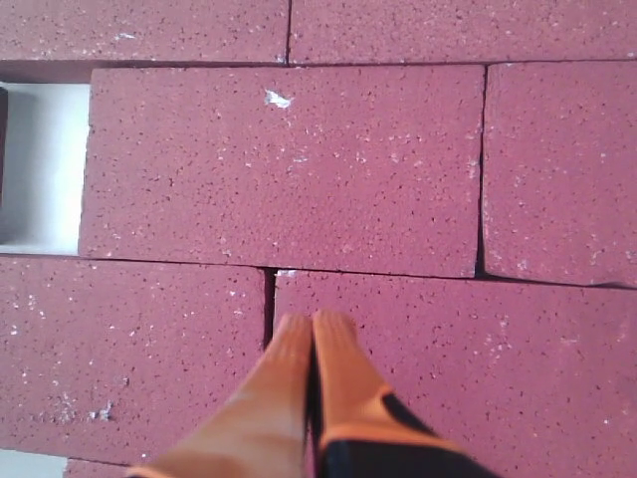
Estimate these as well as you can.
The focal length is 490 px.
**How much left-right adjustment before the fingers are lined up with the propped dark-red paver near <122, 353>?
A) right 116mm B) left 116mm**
B

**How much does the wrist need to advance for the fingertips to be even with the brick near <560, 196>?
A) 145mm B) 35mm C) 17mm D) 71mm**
A

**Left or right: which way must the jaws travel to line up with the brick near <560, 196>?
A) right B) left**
A

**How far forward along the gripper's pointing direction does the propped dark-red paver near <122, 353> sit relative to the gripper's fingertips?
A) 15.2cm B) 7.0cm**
A

